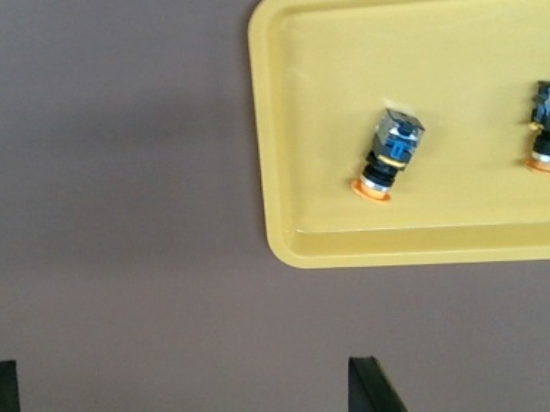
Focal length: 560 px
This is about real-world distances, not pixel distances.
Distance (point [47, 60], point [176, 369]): 38 centimetres
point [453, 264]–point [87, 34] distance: 42 centimetres
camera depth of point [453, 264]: 59 centimetres
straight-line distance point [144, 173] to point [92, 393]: 31 centimetres
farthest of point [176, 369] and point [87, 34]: point [176, 369]
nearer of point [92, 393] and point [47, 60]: point [47, 60]
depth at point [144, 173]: 55 centimetres
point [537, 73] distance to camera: 50 centimetres
